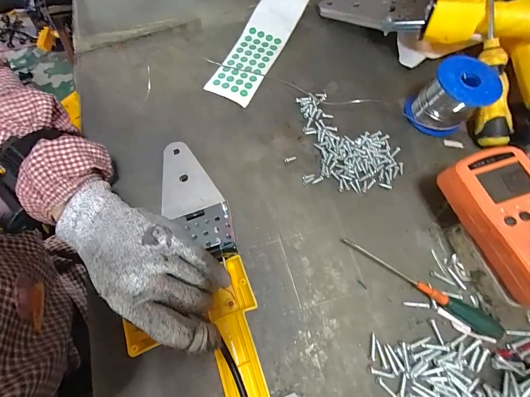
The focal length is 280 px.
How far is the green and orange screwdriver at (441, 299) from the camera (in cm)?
26.6
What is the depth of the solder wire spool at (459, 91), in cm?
31.7
